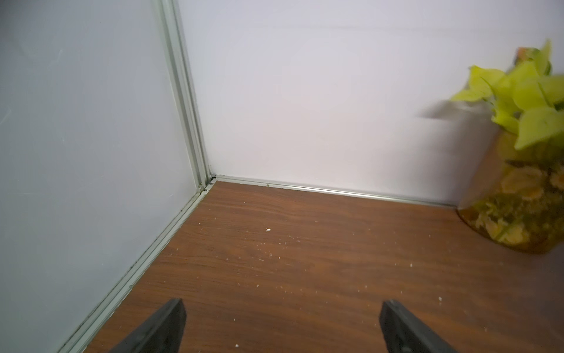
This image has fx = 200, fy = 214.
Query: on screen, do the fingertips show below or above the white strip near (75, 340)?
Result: above
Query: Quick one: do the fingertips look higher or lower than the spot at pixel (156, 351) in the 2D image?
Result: higher
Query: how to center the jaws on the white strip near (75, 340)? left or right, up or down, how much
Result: left: 252 millimetres, then down: 169 millimetres
